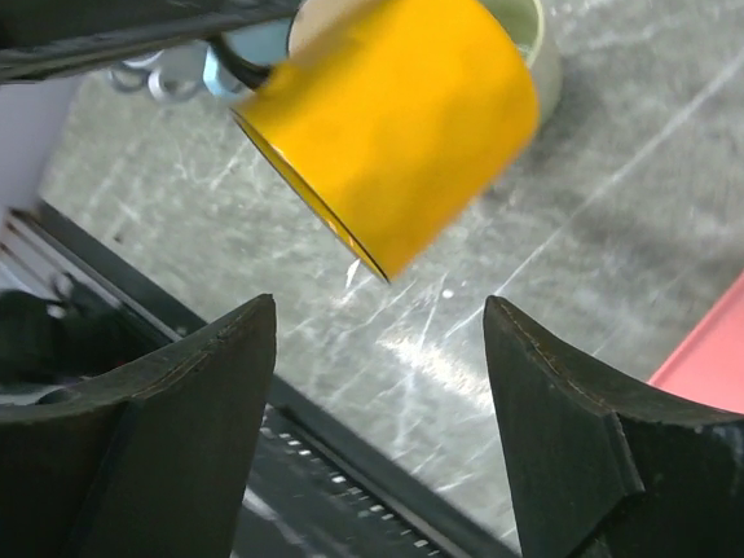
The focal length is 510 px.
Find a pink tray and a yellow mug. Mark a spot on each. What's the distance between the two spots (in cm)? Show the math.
Pink tray: at (739, 360), depth ≈ 29.6 cm
Yellow mug: at (408, 105), depth ≈ 15.6 cm
Difference across the image ≈ 22.7 cm
Depth difference = 29.6 − 15.6 = 14.0 cm
Total distance = √(difference across the image² + depth difference²) = √(22.7² + 14.0²) = 26.7 cm
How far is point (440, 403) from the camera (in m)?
0.379
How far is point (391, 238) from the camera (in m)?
0.167
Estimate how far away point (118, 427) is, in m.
0.066
